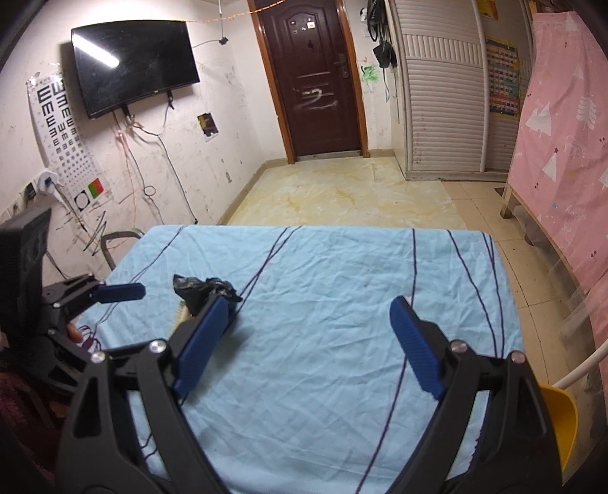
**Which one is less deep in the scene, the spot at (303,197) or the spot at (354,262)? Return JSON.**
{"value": "spot at (354,262)"}

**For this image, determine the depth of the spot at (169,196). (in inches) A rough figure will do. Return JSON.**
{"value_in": 47}

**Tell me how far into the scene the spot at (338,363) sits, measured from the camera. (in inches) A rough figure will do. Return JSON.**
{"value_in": 7}

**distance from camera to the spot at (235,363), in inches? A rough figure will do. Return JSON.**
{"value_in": 7}

